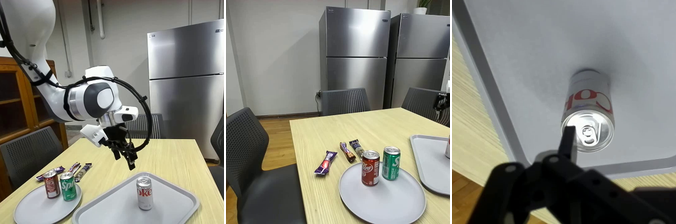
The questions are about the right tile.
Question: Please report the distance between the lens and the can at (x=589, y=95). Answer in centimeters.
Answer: Roughly 25.5 centimeters from the viewpoint.

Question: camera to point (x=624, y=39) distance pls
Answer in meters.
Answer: That's 0.296 meters.

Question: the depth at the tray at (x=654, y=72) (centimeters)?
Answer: The camera is 31.4 centimeters from the tray at (x=654, y=72).

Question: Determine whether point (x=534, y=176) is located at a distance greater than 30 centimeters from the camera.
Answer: No

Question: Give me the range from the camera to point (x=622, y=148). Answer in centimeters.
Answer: That's 38.8 centimeters.

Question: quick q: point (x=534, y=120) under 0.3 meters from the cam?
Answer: No

